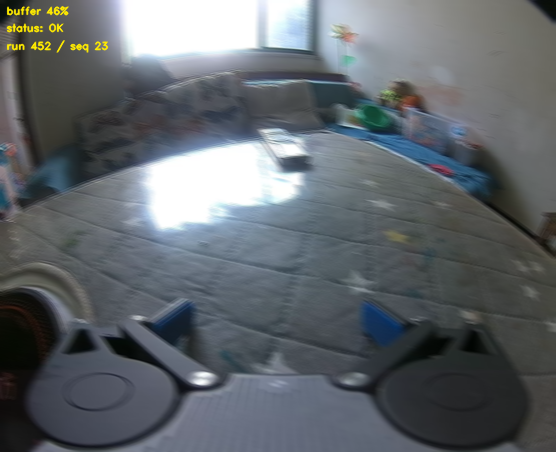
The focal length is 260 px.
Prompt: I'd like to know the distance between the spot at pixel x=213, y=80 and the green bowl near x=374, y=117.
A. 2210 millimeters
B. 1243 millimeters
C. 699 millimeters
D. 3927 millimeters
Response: B.

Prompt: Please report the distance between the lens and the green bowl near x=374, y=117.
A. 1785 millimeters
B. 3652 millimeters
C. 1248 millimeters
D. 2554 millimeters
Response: A.

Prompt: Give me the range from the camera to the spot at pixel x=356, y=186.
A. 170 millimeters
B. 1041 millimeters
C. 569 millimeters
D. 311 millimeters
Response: D.

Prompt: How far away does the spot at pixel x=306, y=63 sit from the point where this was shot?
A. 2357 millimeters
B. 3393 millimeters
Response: A.

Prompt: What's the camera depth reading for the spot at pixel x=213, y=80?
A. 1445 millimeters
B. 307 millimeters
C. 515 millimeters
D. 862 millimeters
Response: A.

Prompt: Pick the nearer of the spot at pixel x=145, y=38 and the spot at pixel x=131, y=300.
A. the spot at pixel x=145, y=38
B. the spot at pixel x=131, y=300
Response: B.

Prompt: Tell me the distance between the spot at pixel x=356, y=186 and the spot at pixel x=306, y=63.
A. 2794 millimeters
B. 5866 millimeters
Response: A.

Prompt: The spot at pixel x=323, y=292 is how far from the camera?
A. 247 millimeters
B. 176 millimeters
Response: B.

